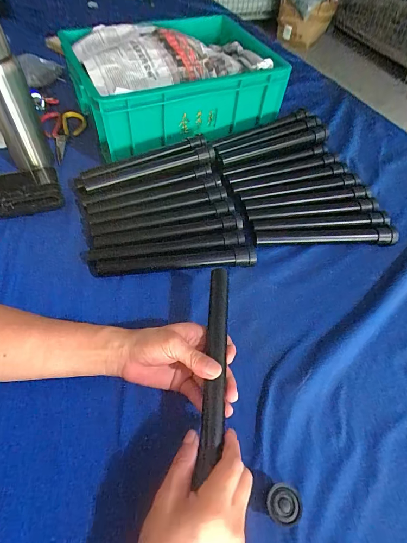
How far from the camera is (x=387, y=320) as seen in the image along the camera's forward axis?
452 mm

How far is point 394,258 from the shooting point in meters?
0.528

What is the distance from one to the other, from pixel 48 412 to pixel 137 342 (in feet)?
0.465

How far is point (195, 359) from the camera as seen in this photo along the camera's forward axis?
0.341 metres

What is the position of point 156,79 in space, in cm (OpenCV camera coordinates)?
(-8.5, -34.7, 56.5)

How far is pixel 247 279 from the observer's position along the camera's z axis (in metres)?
0.494

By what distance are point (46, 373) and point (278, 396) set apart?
281 millimetres

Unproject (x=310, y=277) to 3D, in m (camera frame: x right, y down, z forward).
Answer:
(0.171, 0.010, 0.504)

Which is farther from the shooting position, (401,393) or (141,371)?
(401,393)

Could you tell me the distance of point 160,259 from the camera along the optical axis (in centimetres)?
49.0

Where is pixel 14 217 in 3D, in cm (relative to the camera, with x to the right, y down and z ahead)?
(-32.0, -9.2, 53.2)

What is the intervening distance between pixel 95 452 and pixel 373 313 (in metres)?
0.411

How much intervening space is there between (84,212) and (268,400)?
0.413 meters

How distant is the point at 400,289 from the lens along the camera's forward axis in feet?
1.592

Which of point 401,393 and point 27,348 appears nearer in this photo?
point 27,348

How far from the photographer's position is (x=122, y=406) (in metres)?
0.384

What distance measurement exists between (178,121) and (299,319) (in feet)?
1.413

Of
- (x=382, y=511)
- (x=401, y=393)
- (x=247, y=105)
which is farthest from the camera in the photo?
(x=247, y=105)

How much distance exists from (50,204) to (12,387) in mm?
313

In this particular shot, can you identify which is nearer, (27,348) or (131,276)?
(27,348)

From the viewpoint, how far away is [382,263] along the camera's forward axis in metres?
0.522

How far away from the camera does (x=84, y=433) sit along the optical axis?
1.227ft

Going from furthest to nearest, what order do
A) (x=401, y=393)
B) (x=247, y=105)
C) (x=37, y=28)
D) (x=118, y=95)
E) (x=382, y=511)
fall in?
(x=37, y=28), (x=247, y=105), (x=118, y=95), (x=401, y=393), (x=382, y=511)
